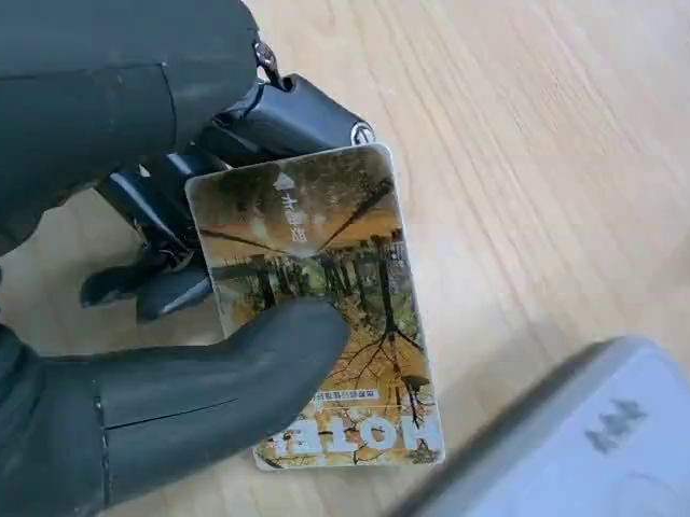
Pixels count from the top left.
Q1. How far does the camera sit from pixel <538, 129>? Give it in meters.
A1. The camera is 0.19 meters from pixel <538, 129>.

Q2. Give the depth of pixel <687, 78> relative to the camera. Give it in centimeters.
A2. Roughly 22 centimeters from the viewpoint.

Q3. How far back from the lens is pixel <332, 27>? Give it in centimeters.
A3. Roughly 19 centimeters.

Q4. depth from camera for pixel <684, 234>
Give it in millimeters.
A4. The depth is 178 millimeters.

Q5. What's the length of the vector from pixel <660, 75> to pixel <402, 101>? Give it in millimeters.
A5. That's roughly 128 millimeters.

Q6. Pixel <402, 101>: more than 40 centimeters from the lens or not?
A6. Nope

